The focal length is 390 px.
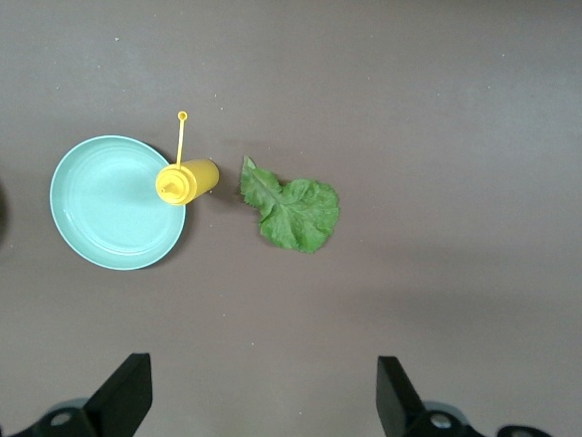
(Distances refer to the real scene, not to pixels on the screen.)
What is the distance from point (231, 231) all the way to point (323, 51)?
294 mm

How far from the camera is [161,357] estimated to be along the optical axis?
636 mm

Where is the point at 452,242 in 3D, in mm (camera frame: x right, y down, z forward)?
(249, 37, 592)

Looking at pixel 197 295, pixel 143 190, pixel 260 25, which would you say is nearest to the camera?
pixel 260 25

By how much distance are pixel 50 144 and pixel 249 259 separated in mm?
341

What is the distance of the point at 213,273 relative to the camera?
1.990 feet

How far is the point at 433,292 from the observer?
60.7 centimetres

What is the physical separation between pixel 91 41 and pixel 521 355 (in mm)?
821

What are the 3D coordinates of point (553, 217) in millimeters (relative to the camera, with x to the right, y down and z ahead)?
(402, -1, 582)

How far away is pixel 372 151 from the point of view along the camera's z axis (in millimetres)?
567

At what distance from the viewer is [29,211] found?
590 millimetres

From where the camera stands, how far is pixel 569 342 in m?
0.621

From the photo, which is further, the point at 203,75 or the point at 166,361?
the point at 166,361

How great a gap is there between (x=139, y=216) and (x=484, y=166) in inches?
20.53

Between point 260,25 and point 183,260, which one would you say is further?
point 183,260

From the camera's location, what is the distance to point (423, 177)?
22.59 inches

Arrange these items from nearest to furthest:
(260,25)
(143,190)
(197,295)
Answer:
(260,25) → (143,190) → (197,295)

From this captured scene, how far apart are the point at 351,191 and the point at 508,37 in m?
0.305

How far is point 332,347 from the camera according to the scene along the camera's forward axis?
628 mm

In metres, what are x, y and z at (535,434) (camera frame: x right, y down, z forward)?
(0.062, 0.054, 0.095)

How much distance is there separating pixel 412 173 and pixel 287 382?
39.7cm

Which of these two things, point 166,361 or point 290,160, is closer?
point 290,160

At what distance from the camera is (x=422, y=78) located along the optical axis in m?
0.547
